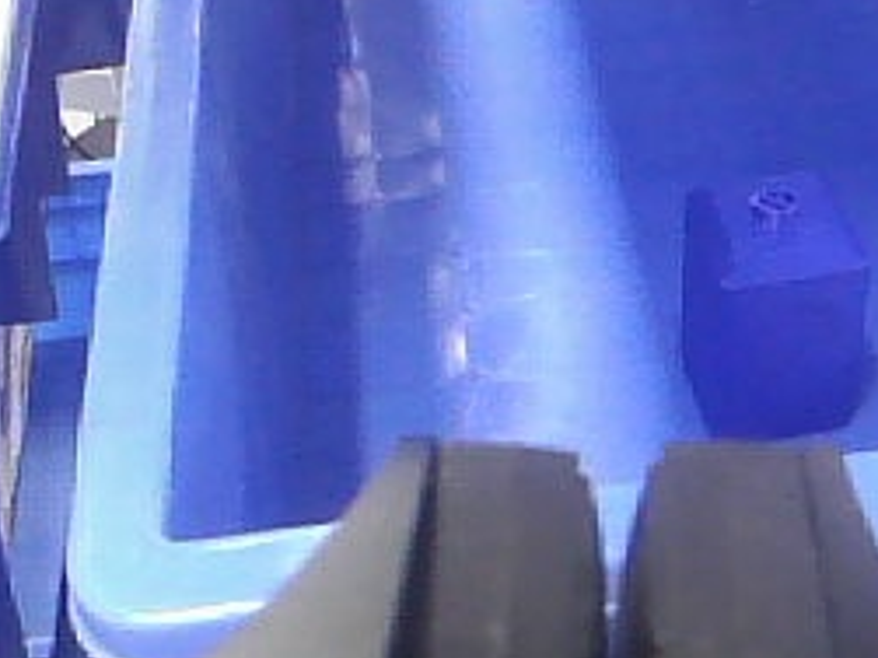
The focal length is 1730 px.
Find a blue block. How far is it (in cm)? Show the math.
Pixel: (774, 358)
Endpoints: (683, 304), (865, 304)
Size in pixels = 865 - 683 = 182 px
True size ≈ 5.6 cm
Distance from the camera = focal length × true size / size in pixels = 1730 × 5.6 / 182 = 53.2 cm
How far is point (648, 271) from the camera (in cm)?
60.2
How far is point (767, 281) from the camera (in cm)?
49.5
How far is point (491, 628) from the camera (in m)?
0.100
